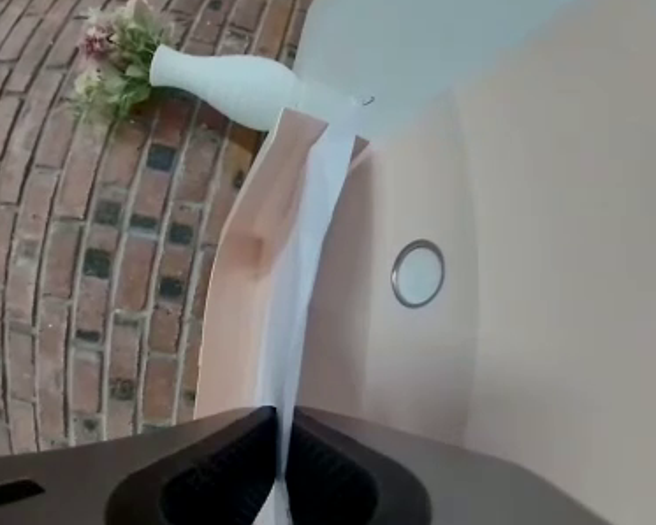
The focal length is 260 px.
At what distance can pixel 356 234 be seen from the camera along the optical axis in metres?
0.163

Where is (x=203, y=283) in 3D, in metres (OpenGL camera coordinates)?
(-0.197, -0.033, -0.390)

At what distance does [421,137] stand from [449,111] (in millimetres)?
20

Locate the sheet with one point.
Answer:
[306,264]

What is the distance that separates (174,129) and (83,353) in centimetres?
39.7

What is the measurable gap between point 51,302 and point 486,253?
506mm

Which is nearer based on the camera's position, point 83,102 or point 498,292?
point 498,292

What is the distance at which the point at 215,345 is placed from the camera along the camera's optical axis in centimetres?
28.7

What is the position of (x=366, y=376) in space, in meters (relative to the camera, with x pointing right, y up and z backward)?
(0.020, -0.056, -0.127)

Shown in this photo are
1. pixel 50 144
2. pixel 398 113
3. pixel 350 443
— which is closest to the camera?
pixel 350 443

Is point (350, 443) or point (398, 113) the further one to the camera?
point (398, 113)

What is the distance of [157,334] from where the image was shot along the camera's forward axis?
35.3 cm

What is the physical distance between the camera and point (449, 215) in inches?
4.43

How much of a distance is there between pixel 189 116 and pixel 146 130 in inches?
2.92

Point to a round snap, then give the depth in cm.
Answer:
(415, 274), 12.1 cm

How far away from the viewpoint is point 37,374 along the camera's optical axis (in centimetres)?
24.8

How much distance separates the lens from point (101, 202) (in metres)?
0.311

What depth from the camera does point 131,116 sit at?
0.328 metres

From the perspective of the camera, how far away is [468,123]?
0.111m
